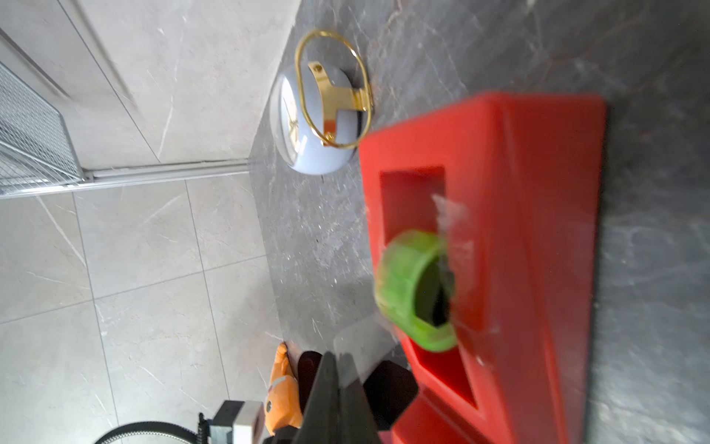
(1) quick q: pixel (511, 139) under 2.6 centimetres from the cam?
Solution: nope
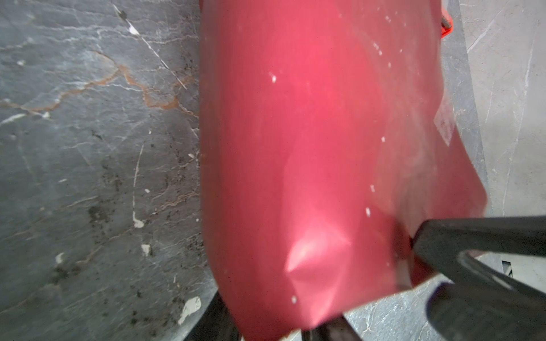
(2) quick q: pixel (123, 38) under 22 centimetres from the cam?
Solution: yep
